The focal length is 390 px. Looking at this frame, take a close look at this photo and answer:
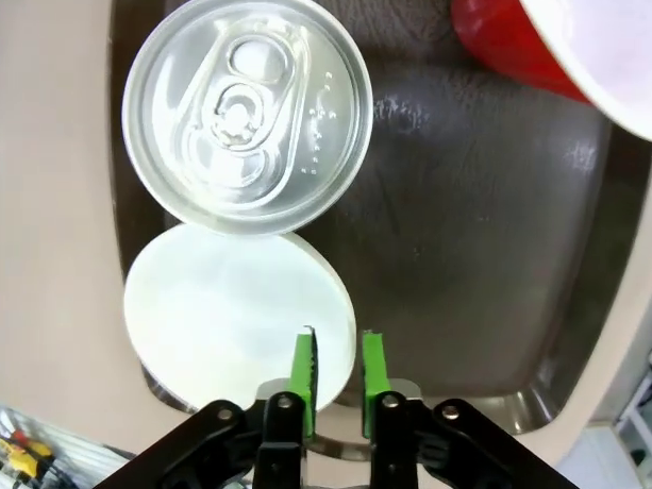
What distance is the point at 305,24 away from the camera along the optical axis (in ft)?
0.366

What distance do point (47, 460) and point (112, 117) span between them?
800mm

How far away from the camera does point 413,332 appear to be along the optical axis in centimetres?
22.4

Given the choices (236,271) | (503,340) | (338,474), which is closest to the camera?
(236,271)

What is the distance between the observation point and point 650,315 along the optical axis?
4.021 ft

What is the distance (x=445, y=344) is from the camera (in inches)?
8.94

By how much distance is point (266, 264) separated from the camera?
14.7cm

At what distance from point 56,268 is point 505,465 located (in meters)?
0.285

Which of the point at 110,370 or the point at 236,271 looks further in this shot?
the point at 110,370

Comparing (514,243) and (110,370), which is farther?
(110,370)

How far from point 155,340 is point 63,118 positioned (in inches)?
5.86

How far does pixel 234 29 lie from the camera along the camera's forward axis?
111 millimetres

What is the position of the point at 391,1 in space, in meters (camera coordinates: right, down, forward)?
(0.030, -0.114, 0.155)

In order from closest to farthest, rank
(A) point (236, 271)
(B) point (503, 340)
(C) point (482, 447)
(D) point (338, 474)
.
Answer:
(C) point (482, 447) → (A) point (236, 271) → (B) point (503, 340) → (D) point (338, 474)

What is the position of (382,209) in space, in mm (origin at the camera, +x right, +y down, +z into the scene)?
(29, -18, 196)

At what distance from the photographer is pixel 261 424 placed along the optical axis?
0.317 ft

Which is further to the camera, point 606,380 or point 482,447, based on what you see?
point 606,380

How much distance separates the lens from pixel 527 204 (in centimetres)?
18.9

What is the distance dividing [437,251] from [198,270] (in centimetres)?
12.4

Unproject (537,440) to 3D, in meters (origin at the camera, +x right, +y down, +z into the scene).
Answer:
(0.183, 0.170, 0.270)

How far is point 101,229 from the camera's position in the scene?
0.215 m

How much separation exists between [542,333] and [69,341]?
1.154 ft

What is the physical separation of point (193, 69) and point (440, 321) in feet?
0.612
